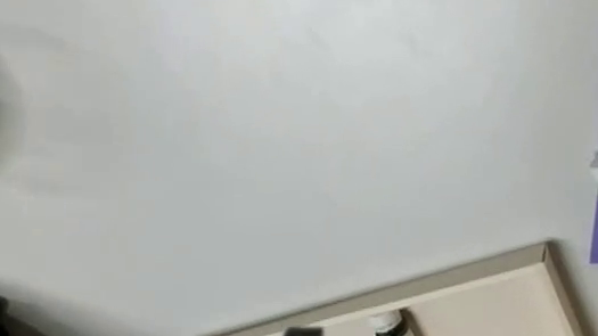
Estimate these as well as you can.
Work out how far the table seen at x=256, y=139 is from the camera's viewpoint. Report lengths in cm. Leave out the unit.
55.6
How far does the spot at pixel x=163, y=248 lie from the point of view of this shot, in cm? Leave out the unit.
61.5
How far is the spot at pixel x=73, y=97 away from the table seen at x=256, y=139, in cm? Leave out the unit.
12.7
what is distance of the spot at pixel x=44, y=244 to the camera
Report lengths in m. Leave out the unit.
0.647
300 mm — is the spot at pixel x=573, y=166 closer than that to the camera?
no
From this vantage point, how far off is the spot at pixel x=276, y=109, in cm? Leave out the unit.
54.3
